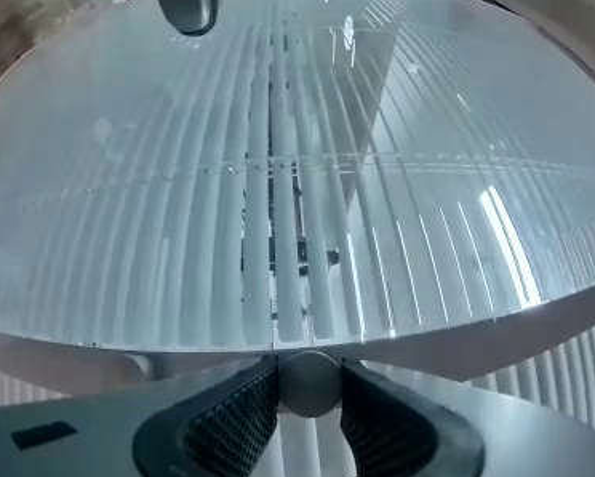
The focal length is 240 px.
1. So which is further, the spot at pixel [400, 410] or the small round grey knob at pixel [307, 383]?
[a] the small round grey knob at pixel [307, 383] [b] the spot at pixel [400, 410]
[a] the small round grey knob at pixel [307, 383]
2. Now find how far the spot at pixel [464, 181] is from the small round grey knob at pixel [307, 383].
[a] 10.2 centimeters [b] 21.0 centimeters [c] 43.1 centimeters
[b] 21.0 centimeters
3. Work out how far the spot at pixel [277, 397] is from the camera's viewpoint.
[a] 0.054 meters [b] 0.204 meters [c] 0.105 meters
[c] 0.105 meters
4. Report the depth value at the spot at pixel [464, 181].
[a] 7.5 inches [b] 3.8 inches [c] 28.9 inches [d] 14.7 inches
[a] 7.5 inches
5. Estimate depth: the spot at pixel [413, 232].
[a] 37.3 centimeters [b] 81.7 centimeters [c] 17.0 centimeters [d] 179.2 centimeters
[c] 17.0 centimeters
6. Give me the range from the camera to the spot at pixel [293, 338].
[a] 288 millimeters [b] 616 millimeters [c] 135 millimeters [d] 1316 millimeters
[c] 135 millimeters
